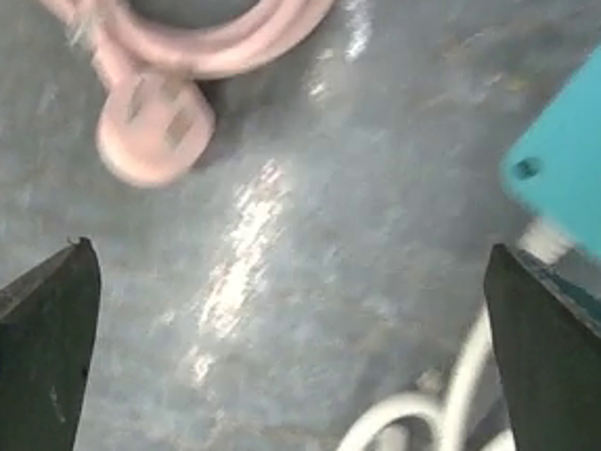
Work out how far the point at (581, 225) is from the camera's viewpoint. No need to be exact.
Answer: About 9 in.
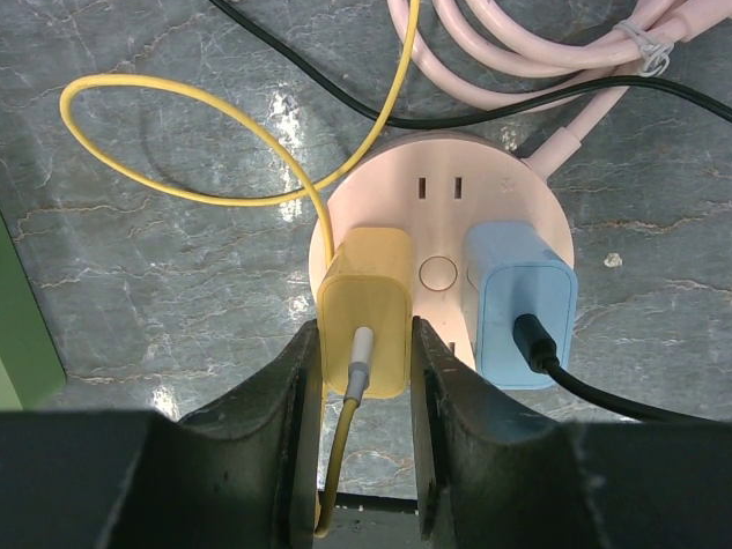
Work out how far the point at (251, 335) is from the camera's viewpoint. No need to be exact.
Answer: About 9 in.
